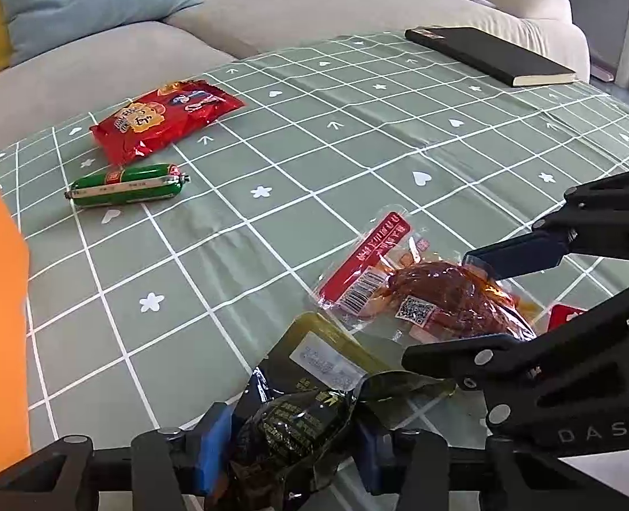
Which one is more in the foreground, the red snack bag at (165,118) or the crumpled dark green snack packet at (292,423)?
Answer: Looks like the crumpled dark green snack packet.
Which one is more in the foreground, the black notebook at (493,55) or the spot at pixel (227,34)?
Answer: Looks like the black notebook at (493,55).
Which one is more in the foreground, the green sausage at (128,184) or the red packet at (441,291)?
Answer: Looks like the red packet.
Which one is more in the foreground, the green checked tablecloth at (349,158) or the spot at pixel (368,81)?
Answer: Looks like the green checked tablecloth at (349,158).
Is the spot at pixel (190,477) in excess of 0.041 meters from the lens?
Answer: yes
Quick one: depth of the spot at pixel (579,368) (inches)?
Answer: The depth is 4.0 inches.
